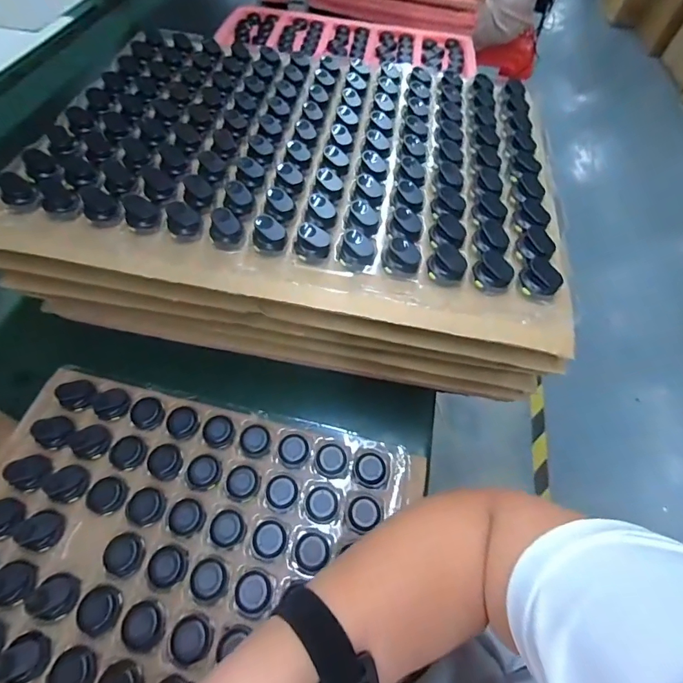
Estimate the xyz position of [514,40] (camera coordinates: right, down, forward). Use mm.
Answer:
(631, -1108, 1447)

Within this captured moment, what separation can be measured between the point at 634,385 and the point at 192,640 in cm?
207.0

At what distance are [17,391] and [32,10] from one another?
2.870ft

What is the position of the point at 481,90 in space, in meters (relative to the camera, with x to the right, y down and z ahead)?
(0.165, -0.298, 0.468)

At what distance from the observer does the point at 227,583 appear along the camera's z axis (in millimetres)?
317

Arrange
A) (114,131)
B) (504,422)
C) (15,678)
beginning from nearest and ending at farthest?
1. (15,678)
2. (114,131)
3. (504,422)

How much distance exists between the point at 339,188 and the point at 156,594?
36.9cm

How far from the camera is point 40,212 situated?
32.2cm

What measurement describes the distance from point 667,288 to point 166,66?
2.10 metres

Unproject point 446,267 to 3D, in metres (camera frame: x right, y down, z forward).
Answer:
(0.084, -0.060, 0.323)

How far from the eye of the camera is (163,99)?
1.329 ft

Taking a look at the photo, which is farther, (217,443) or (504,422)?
(504,422)

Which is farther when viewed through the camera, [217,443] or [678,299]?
[678,299]

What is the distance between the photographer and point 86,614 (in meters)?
0.30

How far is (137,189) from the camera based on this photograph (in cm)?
34.8

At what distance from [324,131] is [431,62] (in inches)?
19.50

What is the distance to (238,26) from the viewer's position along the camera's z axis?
756 mm

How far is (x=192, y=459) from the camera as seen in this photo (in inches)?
14.10

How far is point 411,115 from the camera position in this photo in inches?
16.95

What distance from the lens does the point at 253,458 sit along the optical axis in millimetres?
368

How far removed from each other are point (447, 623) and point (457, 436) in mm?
958

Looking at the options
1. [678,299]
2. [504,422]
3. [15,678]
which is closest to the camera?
[15,678]

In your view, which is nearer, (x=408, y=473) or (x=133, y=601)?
(x=133, y=601)
